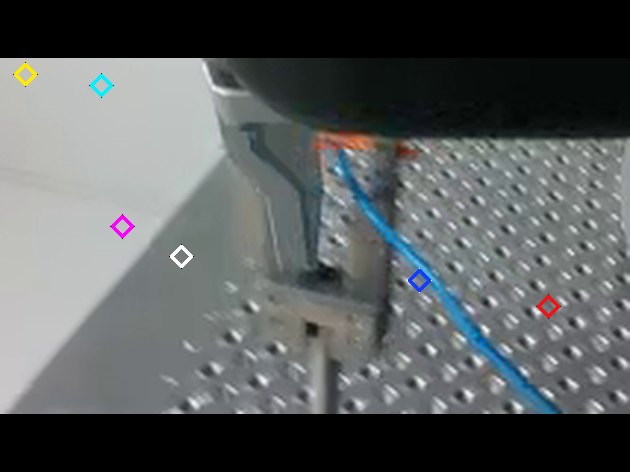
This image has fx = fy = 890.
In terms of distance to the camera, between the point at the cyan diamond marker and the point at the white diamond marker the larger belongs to the point at the cyan diamond marker.
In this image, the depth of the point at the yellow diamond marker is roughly 1.5 metres.
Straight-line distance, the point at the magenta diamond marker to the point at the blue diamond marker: 1.2 metres.
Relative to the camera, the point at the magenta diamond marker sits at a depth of 1.5 metres.
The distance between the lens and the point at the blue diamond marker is 0.4 metres.
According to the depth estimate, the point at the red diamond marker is 0.4 metres from the camera.
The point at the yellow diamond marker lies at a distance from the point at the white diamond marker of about 1.2 metres.
